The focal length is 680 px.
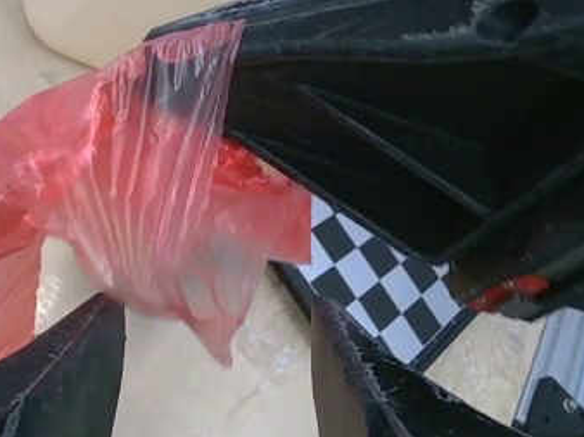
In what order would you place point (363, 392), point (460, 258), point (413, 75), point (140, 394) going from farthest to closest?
point (140, 394) → point (460, 258) → point (413, 75) → point (363, 392)

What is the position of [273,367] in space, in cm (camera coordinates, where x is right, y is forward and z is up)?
(-1.5, 54.3, -11.9)

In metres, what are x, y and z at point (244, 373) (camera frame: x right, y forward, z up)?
(-0.037, 0.526, -0.120)

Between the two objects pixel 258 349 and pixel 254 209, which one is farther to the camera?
pixel 258 349

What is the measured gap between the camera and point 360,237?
24.73 inches

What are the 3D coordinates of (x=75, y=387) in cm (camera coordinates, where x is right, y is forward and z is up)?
(-3.3, 10.1, -2.6)

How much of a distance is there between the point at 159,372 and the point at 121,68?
1.244 feet

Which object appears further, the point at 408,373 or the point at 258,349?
the point at 258,349

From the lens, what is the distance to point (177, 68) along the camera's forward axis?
136mm

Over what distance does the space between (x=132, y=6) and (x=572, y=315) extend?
23.52 inches

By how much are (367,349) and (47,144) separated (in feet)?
0.24

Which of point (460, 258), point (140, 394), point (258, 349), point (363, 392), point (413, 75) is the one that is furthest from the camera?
point (258, 349)

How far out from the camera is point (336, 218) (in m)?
0.62

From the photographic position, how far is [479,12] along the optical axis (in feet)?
0.36

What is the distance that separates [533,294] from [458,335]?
0.55 meters

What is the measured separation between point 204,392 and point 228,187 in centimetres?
37.7

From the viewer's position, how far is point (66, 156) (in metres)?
0.13

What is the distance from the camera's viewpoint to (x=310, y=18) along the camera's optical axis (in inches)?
4.96

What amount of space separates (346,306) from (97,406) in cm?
47.5

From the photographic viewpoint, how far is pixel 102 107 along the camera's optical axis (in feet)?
0.45

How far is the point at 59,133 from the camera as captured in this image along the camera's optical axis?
0.13 metres

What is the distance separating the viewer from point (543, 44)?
10.2 centimetres

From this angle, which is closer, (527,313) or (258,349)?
(527,313)
